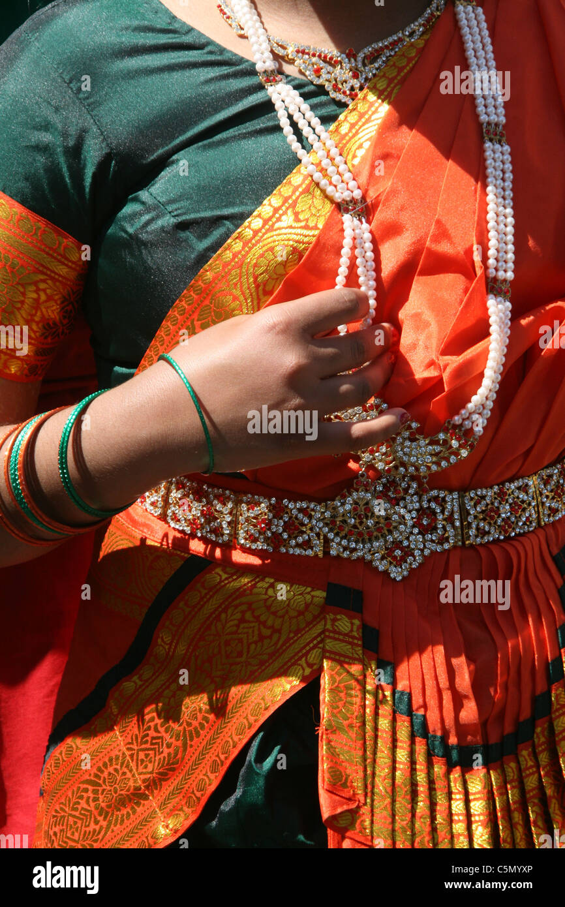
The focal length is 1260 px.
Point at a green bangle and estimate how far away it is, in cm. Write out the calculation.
Position in the image: (65, 465)
Edges: (74, 407), (84, 513)
Size in the image = √((84 − 74)² + (513 − 407)²) = 106 px
Actual size ≈ 5.4 cm
Distance = focal length × actual size ÷ size in the image = 1260 × 5.4 ÷ 106 = 64.2 cm
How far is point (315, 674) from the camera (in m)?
0.68
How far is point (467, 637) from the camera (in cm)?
69.6
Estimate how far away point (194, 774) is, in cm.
68.7
